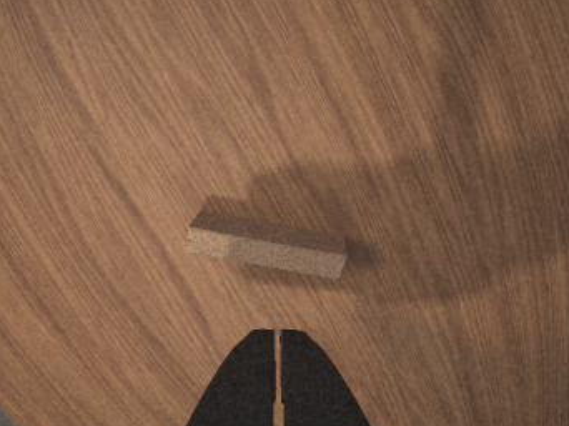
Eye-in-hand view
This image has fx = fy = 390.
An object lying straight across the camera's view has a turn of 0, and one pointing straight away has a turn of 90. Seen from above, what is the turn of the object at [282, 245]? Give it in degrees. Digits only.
10
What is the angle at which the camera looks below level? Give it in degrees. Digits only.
69
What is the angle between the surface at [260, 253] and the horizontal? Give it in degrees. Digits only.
0
